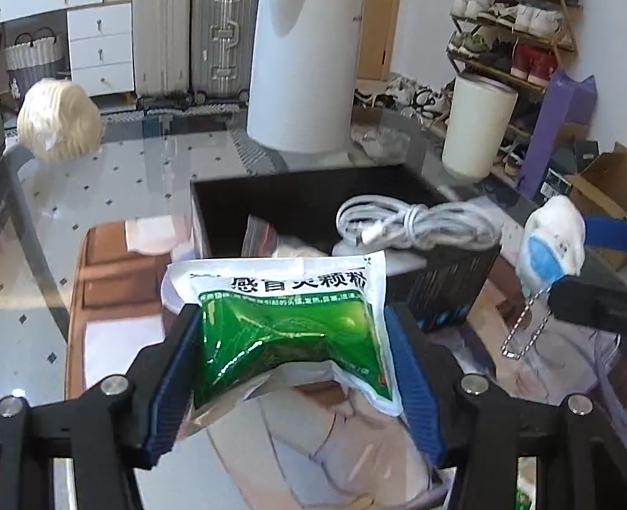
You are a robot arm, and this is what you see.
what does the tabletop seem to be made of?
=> clear glass
How far is the open black cardboard box seen at (447, 284) from point (141, 307)? I need it in m. Tell me briefly.
=> 0.201 metres or so.
whats closer to the camera point (0, 45) or point (141, 307)
Tell me briefly.
=> Point (141, 307) is closest.
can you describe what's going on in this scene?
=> a gripper with dark jaws and blue pads is holding a green and white packet over a glass table. behind it there's an open black box with a bundled cable in it, and a tall white cylinder stands further back. in the background you can see a tiled floor, suitcases, white drawers and a rack full of shoes.
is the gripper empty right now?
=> no, it's holding a packet
Relative to the camera, is point (65, 229) nearer than the open black cardboard box seen at (447, 284)? Yes or no?
=> no
